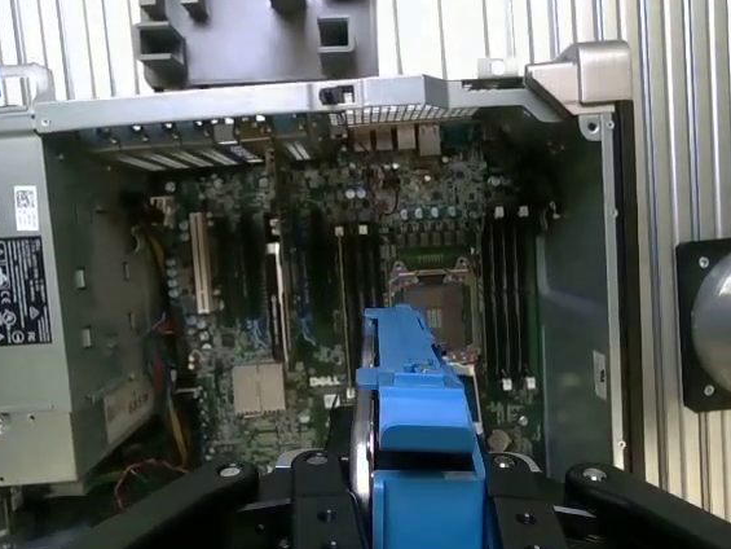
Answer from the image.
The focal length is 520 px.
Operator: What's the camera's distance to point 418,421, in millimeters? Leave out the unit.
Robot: 107
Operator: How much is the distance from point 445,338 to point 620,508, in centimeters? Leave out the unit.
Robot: 35.2
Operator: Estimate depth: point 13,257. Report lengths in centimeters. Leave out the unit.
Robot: 29.8
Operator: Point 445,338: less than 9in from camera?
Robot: Nope
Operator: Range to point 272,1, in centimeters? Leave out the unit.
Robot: 43.2
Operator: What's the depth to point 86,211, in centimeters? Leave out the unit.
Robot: 34.0
